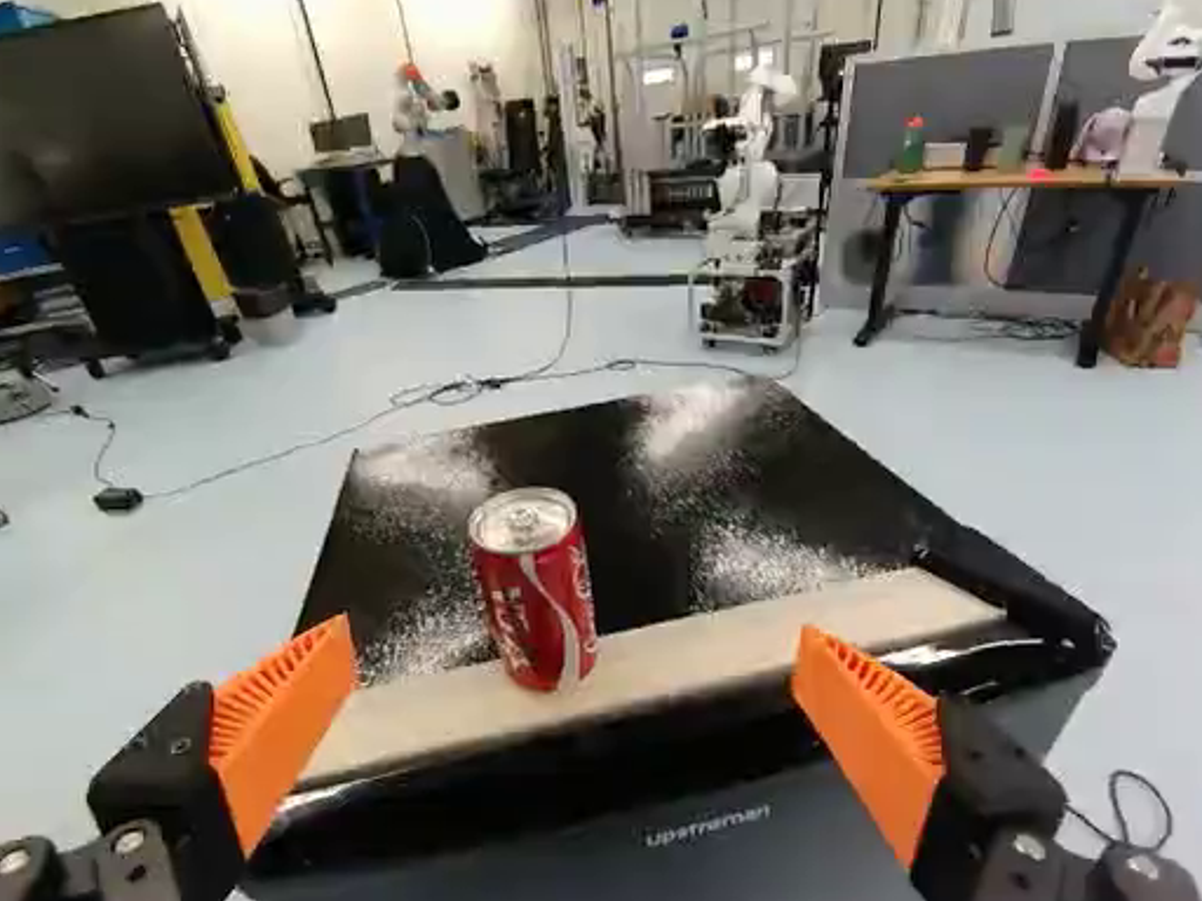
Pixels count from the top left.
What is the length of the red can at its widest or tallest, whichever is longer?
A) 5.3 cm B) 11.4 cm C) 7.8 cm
B
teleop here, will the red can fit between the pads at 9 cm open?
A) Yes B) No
A
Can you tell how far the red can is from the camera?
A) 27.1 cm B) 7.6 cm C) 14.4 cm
A
